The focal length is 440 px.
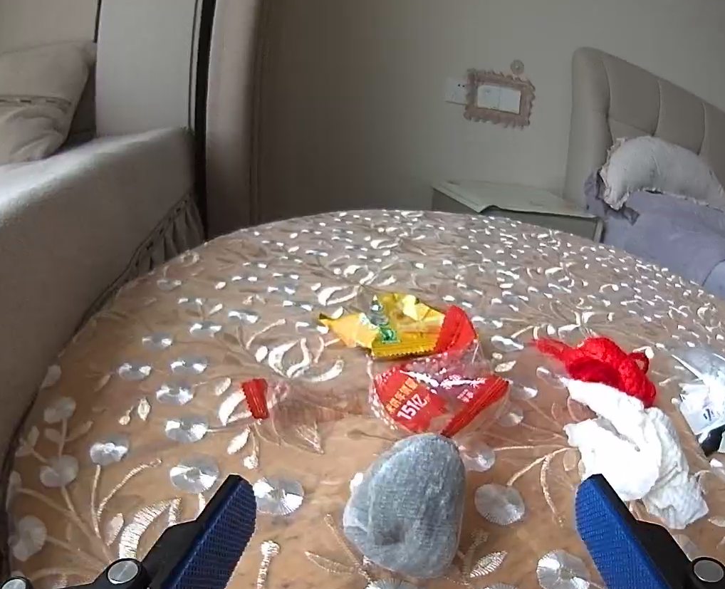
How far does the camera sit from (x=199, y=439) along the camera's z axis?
211 mm

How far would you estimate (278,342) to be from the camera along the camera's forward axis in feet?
0.987

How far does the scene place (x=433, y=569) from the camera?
13.0 cm

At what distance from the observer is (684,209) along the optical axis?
114.2 centimetres

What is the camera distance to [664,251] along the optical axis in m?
1.045

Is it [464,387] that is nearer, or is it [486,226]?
[464,387]

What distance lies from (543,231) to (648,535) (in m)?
0.624

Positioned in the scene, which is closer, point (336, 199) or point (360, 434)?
point (360, 434)

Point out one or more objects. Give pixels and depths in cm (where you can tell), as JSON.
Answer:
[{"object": "grey mesh wad", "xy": [406, 511]}, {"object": "red-and-clear wrapper", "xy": [439, 390]}, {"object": "yellow wrapper", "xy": [381, 321], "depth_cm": 27.3}, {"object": "small red scrap", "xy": [258, 397], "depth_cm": 21.9}]

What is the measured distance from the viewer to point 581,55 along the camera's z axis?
1334 mm

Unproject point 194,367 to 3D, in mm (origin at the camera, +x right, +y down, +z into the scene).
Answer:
(-110, 44, 269)

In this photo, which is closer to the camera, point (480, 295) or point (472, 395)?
point (472, 395)

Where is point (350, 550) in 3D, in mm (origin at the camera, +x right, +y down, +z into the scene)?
(-7, 103, 156)

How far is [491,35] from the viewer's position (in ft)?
4.322

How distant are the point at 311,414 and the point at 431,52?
56.23 inches

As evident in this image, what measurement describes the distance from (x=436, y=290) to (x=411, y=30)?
1251 mm

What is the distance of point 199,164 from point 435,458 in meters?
0.929

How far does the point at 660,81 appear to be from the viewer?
1.394 metres
